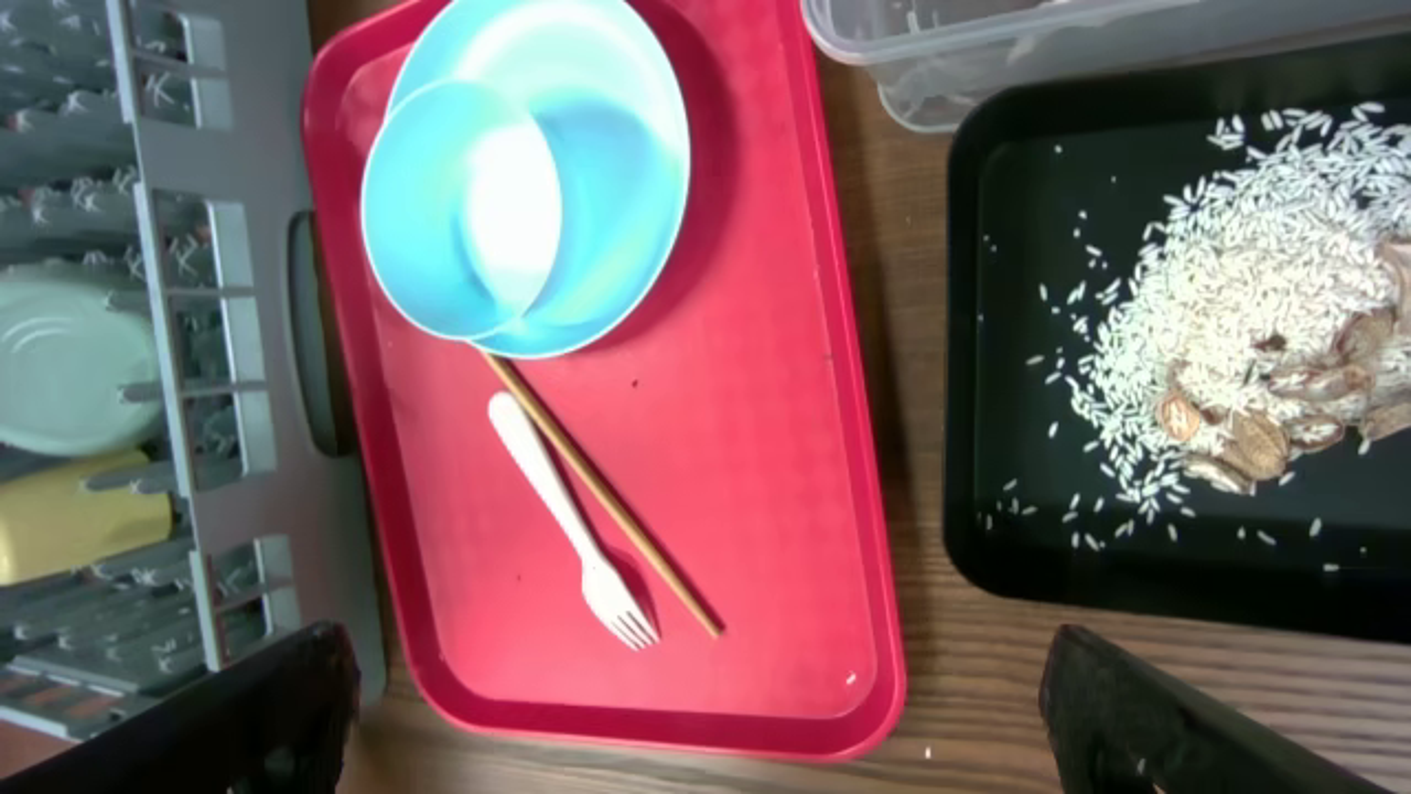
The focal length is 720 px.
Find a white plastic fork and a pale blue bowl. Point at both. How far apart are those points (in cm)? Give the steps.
White plastic fork: pixel (609, 598), depth ≈ 37.5 cm
Pale blue bowl: pixel (464, 197), depth ≈ 38.0 cm
Difference in the image plane ≈ 22.6 cm
Depth difference = 38.0 - 37.5 = 0.5 cm
Distance = sqrt(difference in the image plane^2 + depth difference^2) = sqrt(22.6^2 + 0.5^2) = 22.6 cm
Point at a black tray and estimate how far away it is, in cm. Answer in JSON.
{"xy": [1129, 122], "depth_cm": 26.3}
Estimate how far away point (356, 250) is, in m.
0.421
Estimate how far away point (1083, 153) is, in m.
0.273
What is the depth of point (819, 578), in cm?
33.6
